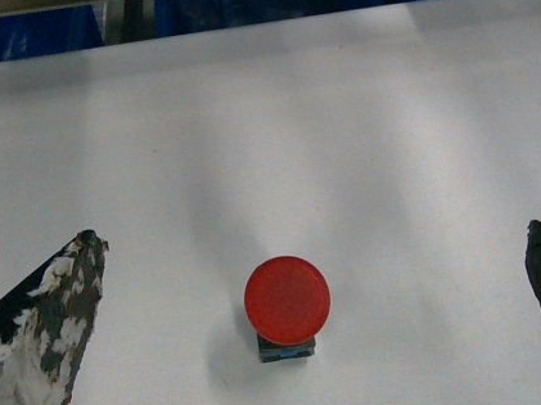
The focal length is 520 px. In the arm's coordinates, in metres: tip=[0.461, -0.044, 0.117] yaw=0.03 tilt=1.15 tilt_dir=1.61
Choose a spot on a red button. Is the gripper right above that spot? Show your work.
Red button: at (285, 301)
Spot straight below the gripper: (309, 398)
Error right in the picture ≈ -0.009 m
Error up in the picture ≈ 0.029 m
Picture right, in the arm's axes = (cos(yaw), sin(yaw)) = (cos(0.03), sin(0.03)) = (1.000, 0.030)
Picture up, in the arm's axes = (-sin(yaw), cos(yaw)) = (-0.030, 1.000)
Move = error right * picture right + error up * picture up = -0.009 * (1.000, 0.030) + 0.029 * (-0.030, 1.000) = (-0.010, 0.029) m
Goal = tip + move = (0.461, -0.044) + (-0.010, 0.029) = (0.451, -0.015) m
Length of the move = sqrt((-0.010)^2 + 0.029^2) = 0.031 m
Lined up (within 0.02 m)? 0.031 >= 0.02, so no
